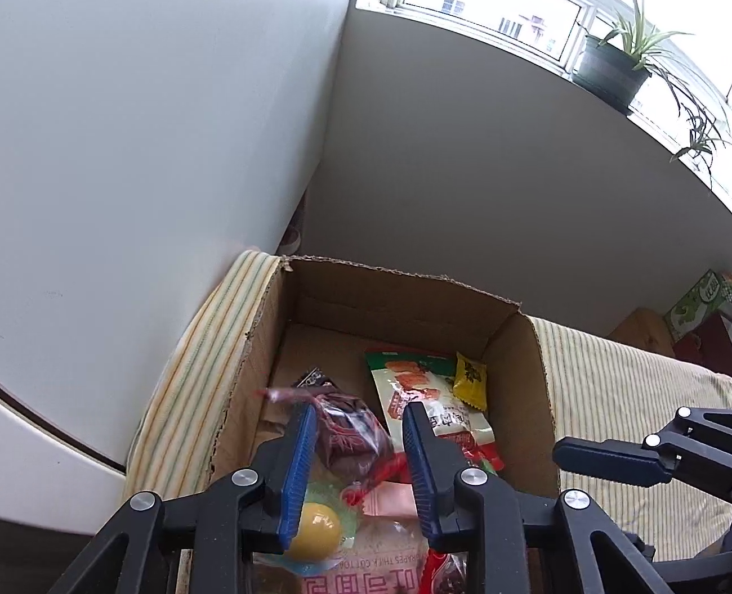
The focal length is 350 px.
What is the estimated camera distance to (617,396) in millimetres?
265

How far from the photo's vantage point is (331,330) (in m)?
0.25

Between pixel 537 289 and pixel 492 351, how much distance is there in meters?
0.68

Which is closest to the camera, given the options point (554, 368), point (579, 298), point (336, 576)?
point (336, 576)

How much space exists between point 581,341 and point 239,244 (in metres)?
0.35

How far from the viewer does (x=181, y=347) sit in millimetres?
212

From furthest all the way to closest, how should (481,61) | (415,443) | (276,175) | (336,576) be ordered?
1. (481,61)
2. (276,175)
3. (336,576)
4. (415,443)

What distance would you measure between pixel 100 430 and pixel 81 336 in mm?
52

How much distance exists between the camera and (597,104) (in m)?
0.46

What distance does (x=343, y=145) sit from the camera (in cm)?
62.1

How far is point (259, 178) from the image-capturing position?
31.8 cm

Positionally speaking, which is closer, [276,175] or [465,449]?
[465,449]

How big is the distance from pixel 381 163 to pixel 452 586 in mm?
658

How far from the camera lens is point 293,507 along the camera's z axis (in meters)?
0.07

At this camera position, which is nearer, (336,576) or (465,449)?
(336,576)

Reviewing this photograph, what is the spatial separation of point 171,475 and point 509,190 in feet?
2.32

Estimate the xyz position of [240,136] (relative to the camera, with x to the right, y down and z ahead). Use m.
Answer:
(-0.097, -0.128, 0.239)

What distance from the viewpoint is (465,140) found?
0.58 m

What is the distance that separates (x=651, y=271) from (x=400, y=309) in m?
0.89

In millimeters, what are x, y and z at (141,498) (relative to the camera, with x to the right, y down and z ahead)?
(-53, 47, 59)

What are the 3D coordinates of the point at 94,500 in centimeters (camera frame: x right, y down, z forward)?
(-12.9, 9.4, 10.4)

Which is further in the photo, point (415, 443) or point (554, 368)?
point (554, 368)

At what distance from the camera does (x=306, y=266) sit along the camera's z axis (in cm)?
21.0
